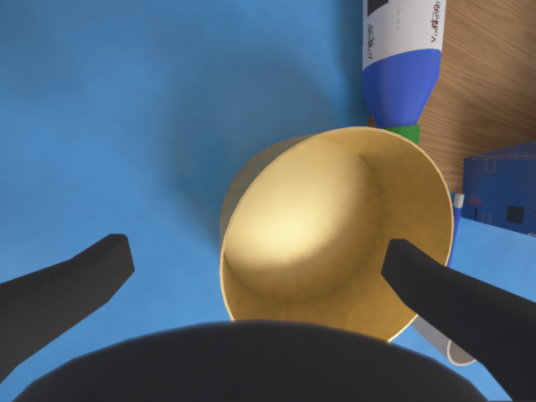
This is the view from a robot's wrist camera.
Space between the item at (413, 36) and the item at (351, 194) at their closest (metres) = 0.007
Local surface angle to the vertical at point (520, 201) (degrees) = 0
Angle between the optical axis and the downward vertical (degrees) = 18
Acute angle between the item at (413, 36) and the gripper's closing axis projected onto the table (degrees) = 83
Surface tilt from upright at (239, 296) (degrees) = 0
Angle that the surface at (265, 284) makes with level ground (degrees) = 0
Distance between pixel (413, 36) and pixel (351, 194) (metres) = 0.111
